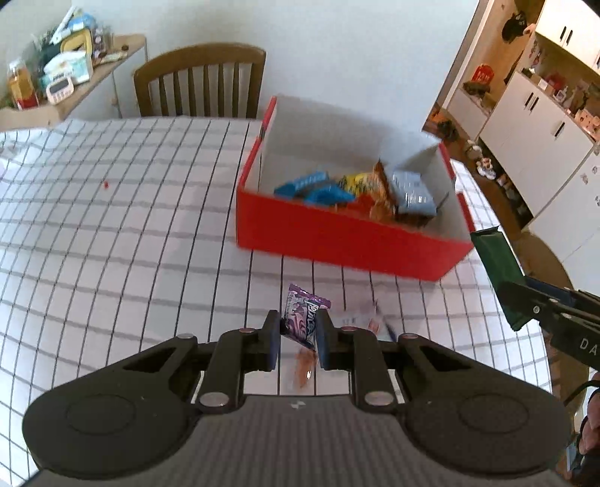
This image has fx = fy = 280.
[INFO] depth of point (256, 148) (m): 0.30
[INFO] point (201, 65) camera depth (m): 0.74
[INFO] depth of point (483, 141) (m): 2.03
